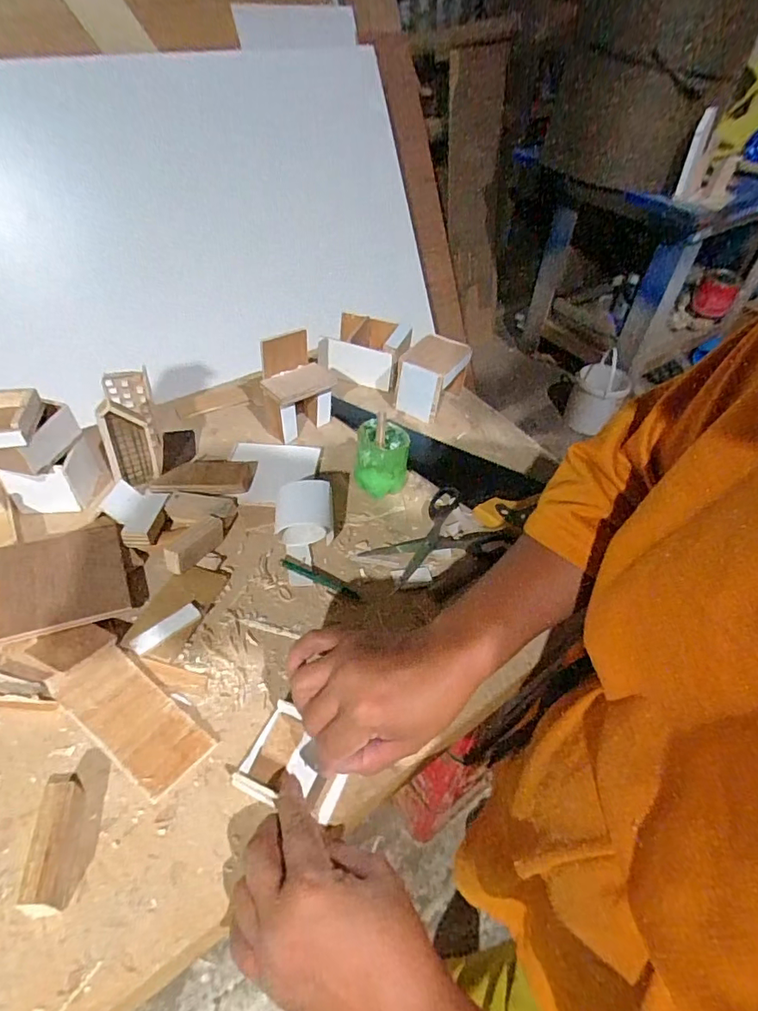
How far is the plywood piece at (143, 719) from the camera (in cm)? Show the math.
Opposite edges: (77, 663), (187, 772)
Physical size ≈ 11.6 cm
Size in the image = √((187 - 77)² + (772 - 663)²) = 155 px
Focal length ≈ 520 px
Depth = focal length · physical size / size in the image = 520 · 11.6 / 155 = 38.9 cm
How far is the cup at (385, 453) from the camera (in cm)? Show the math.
Opposite edges: (386, 421), (377, 499)
Physical size ≈ 8.6 cm
Size in the image = √((386 - 377)² + (499 - 421)²) = 79 px
Depth = focal length · physical size / size in the image = 520 · 8.6 / 79 = 56.6 cm
